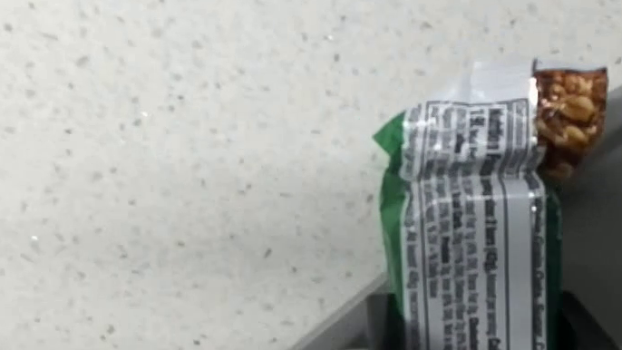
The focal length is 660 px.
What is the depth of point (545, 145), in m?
0.152
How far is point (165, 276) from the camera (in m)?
0.233
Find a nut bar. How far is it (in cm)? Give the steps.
Pixel: (573, 89)
Opposite edges: (535, 127), (603, 126)
Size in the image = √((603 - 535)² + (127 - 126)²) = 68 px
Physical size ≈ 1.6 cm
Distance = focal length · physical size / size in the image = 660 · 1.6 / 68 = 15.5 cm
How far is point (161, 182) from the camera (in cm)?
22.3
